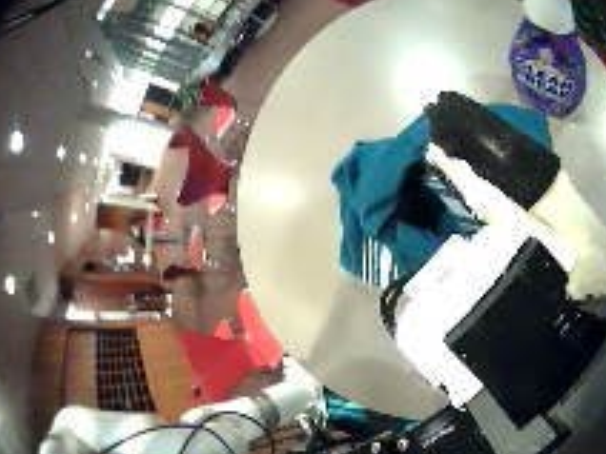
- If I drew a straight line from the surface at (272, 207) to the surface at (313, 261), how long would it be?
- 20.6 cm
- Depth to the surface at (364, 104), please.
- 39.6 cm
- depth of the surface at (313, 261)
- 43.2 cm
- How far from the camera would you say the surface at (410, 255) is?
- 24.2 cm
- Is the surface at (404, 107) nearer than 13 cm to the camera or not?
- no
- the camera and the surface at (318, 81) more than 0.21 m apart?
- yes
